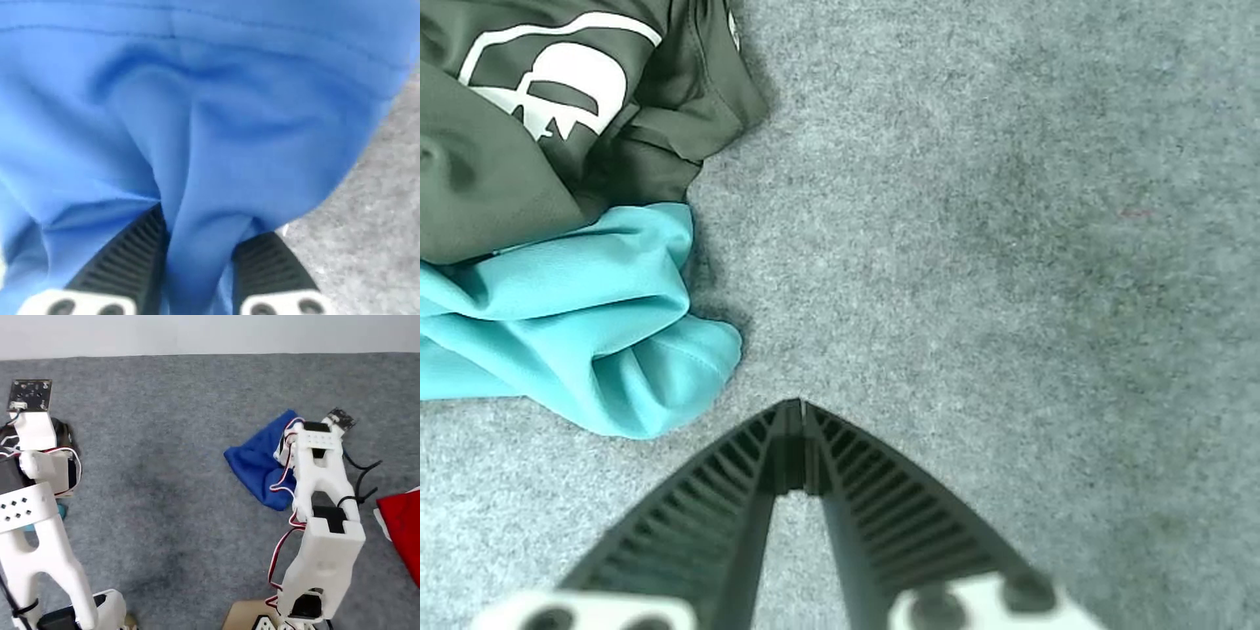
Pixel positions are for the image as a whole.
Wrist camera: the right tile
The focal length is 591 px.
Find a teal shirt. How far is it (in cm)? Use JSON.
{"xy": [579, 330], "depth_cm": 23.2}
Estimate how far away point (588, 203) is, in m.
0.24
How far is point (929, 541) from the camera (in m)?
0.09
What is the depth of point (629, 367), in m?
0.24
